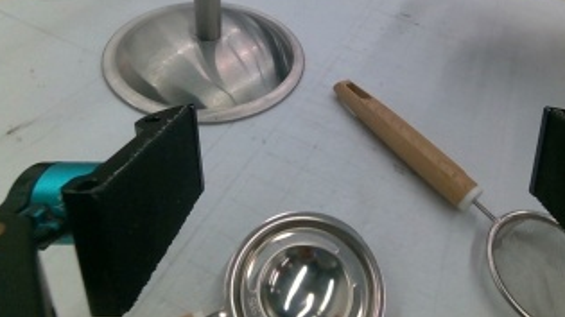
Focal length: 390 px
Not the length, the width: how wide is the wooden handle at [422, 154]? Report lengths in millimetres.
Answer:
19 mm
